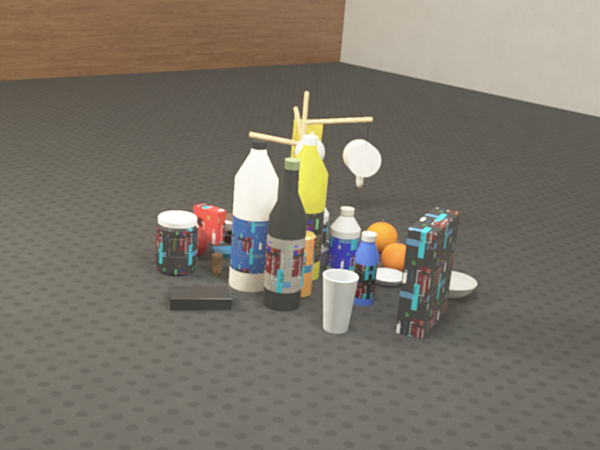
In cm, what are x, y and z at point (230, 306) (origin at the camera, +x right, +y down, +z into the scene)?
(-13.6, 16.0, 174.4)

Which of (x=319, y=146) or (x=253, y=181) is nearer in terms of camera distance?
(x=253, y=181)

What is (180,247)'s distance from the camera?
1.869 meters

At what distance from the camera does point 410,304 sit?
168.0cm

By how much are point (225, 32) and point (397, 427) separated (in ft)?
11.817

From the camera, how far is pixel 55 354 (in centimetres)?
151.4

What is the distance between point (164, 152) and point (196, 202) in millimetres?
543

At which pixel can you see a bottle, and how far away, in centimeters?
(286, 245), 171.7 centimeters

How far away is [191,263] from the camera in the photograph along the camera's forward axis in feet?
6.228

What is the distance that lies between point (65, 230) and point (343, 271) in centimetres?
76.4

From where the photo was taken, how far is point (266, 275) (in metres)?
1.759

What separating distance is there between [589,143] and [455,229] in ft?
6.765

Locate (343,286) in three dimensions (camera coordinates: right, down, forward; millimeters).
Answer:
(81, 113, 1644)

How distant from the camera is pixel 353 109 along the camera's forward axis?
12.765ft

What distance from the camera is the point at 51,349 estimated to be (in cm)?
153.1

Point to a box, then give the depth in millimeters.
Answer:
(427, 271), 1649 millimeters

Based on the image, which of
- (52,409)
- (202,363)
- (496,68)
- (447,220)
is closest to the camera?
(52,409)

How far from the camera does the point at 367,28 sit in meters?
5.162

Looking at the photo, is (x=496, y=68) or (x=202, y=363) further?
(x=496, y=68)
